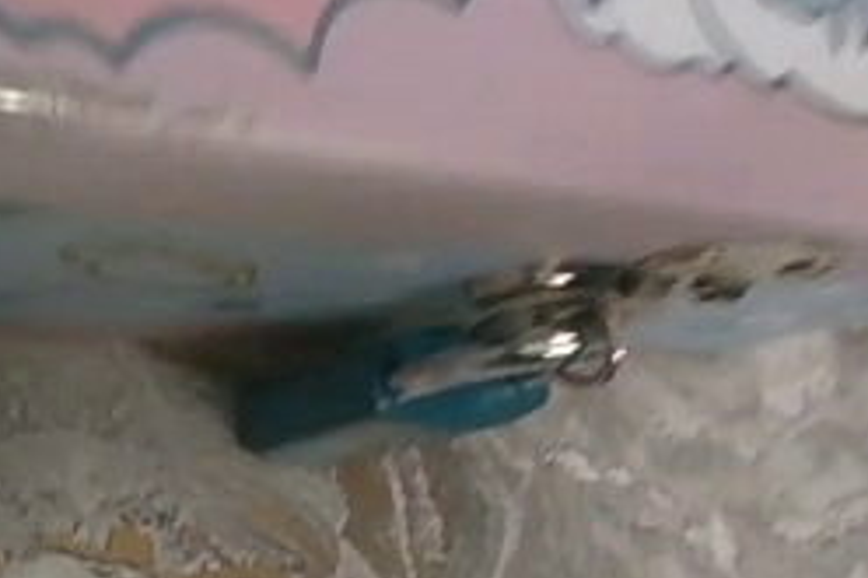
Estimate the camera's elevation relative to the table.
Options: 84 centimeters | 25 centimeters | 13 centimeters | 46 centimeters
13 centimeters
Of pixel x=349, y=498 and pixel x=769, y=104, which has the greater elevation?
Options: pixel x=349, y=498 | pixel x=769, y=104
pixel x=769, y=104
